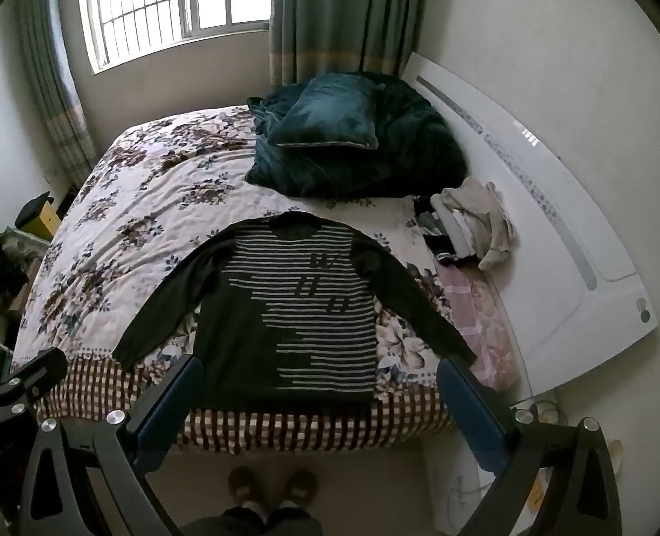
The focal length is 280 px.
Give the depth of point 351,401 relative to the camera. 0.588 meters
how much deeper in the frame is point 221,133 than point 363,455 0.287 meters
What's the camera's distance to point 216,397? 0.561 meters
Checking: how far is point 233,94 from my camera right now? 1.506 meters
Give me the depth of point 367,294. 0.760 meters
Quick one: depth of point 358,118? 0.881 meters
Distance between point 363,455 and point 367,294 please 0.662 meters
